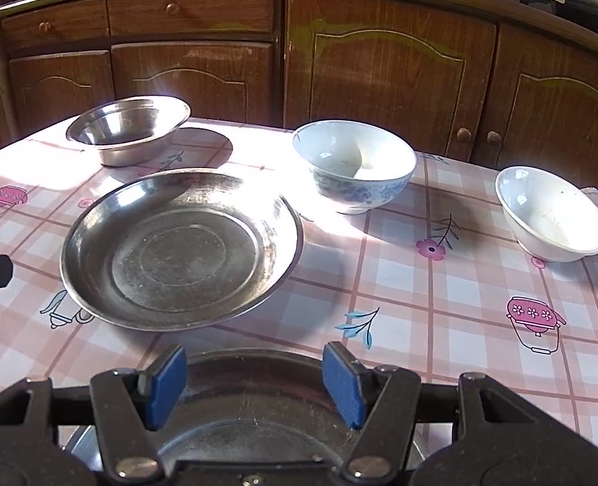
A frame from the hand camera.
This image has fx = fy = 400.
Input: Which one is closer up, the patterned bowl at (352, 164) or point (384, 30)?
Output: patterned bowl at (352, 164)
Input: Which one is closer up, the white bowl at (550, 211) or the steel bowl at (127, 130)?
Output: white bowl
Input: Which one is closer up, point (186, 415) or point (201, 230)?
Output: point (186, 415)
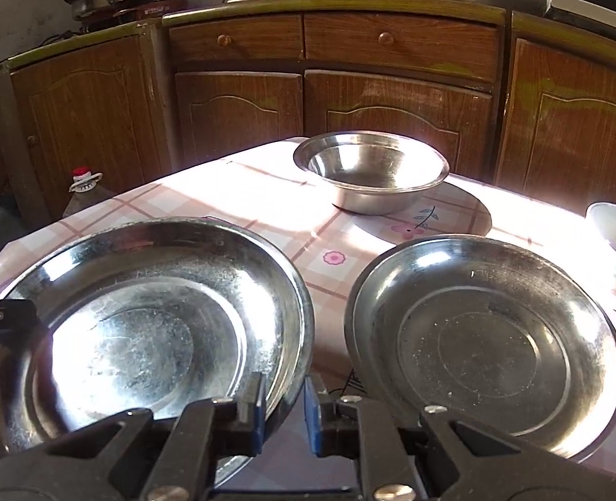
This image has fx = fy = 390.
Input: Which one is closer up, the steel bowl at (371, 176) or point (225, 265)?
Output: point (225, 265)
Input: Which one is closer up, the large steel plate at (133, 335) or point (467, 333)?
Output: large steel plate at (133, 335)
Input: Which one is closer up, point (496, 362) or point (254, 65)?
Output: point (496, 362)
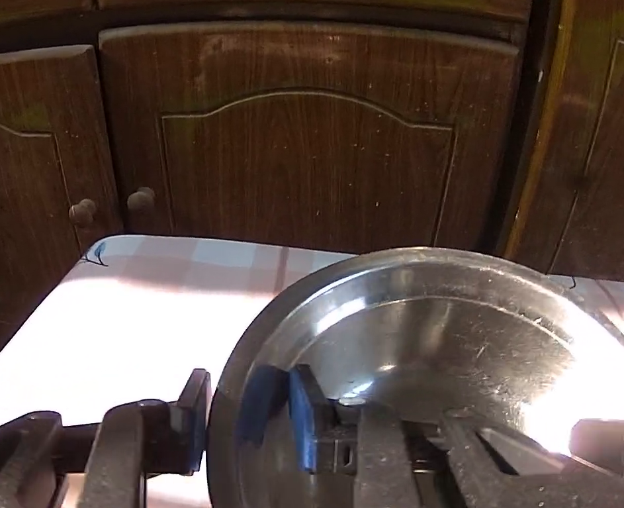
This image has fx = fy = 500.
Input: Which one is closer up, point (141, 77) or the counter at (135, 319)?
Output: counter at (135, 319)
Input: Which one is closer up, point (603, 208) or point (362, 287)?
Output: point (362, 287)
Input: Which one is closer up, point (612, 246) or point (225, 317)?
Output: point (225, 317)
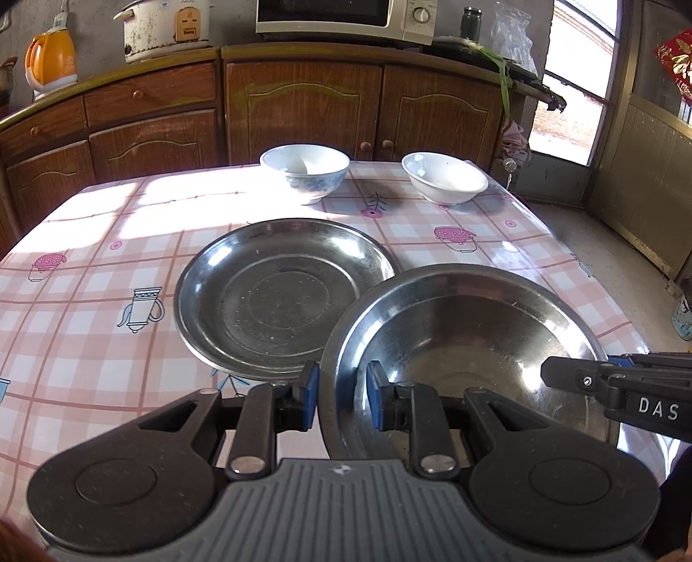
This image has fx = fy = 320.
Input: Which one is closer up, the plain white bowl at (445, 177) or the doorway at (575, 78)?
Output: plain white bowl
Input: Which one is closer up, point (431, 96) or the checked tablecloth at (87, 259)?
Output: checked tablecloth at (87, 259)
Input: Which one is closer up, point (370, 146) or point (378, 308)?
Output: point (378, 308)
